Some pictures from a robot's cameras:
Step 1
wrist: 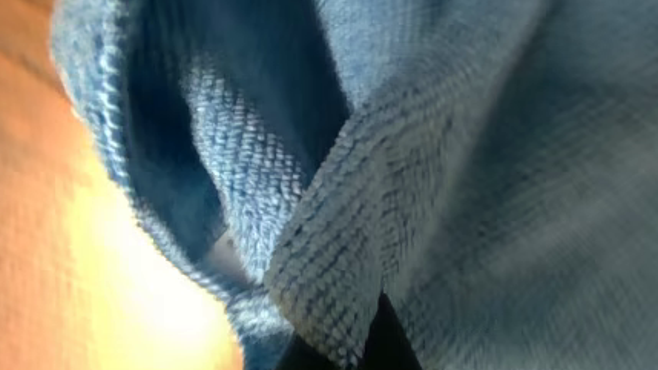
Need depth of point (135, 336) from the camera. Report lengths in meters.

Depth: 0.143 meters.

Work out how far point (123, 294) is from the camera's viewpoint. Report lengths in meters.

I'd say 0.139 meters.

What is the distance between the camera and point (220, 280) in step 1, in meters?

That's 0.130 meters.

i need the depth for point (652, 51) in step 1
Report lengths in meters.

Roughly 0.104 meters.

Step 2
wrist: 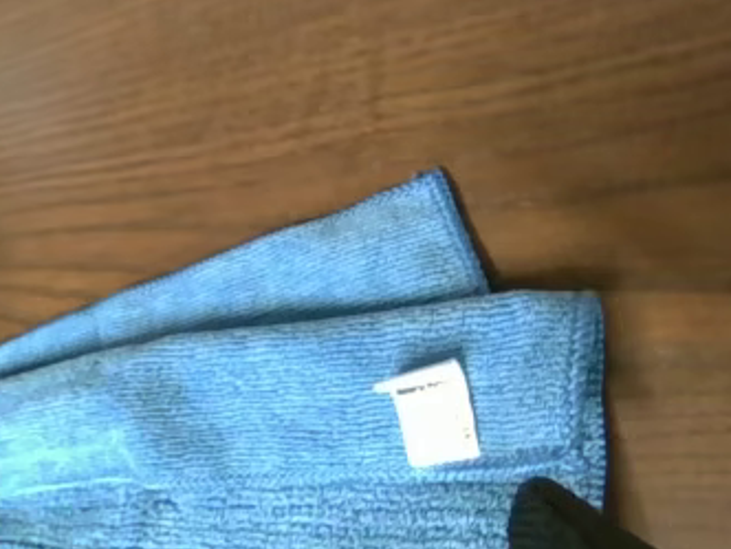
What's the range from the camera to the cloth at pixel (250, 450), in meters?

The depth is 0.227 meters.

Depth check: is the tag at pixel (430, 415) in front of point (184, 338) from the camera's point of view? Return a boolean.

true

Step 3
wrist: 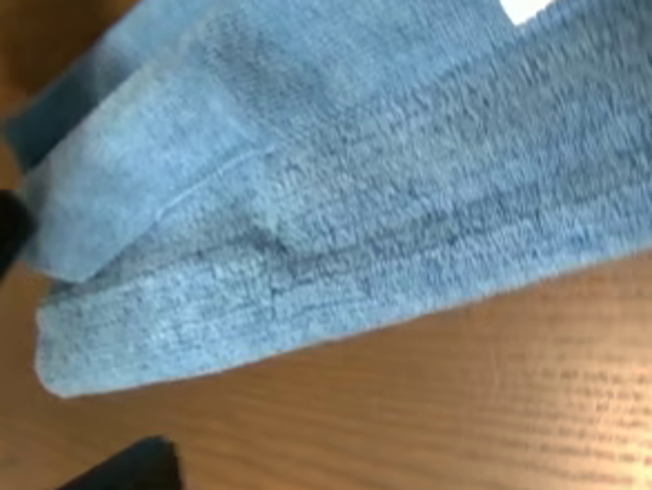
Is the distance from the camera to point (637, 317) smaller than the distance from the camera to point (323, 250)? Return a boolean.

true

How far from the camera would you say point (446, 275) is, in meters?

Depth: 0.180 meters.

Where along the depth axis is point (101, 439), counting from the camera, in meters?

Close to 0.361 meters.

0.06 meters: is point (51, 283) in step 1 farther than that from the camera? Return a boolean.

true

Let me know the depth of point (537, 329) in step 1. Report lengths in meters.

The depth is 0.127 meters.

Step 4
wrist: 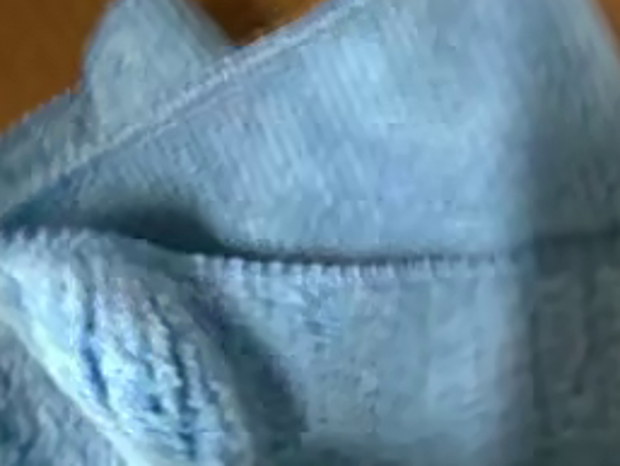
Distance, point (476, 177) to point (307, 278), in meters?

About 0.031 meters.

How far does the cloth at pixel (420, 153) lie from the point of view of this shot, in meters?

It's roughly 0.124 meters from the lens.

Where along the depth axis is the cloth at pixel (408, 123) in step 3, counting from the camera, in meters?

Its depth is about 0.187 meters.

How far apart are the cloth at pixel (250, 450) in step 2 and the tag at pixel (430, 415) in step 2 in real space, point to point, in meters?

Roughly 0.061 meters in a straight line.

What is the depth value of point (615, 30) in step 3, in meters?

Point (615, 30) in step 3 sits about 0.143 meters away.

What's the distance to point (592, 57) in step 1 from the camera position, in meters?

Depth: 0.105 meters.

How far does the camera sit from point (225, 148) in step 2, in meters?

I'd estimate 0.266 meters.

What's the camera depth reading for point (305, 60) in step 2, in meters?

I'd estimate 0.260 meters.

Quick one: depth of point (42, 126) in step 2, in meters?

Its depth is about 0.311 meters.

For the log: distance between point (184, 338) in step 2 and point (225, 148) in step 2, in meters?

~0.075 meters

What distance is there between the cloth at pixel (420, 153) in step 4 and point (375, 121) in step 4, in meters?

Around 0.009 meters.

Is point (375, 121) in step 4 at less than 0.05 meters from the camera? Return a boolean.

false

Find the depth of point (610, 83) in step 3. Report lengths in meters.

About 0.145 meters from the camera.

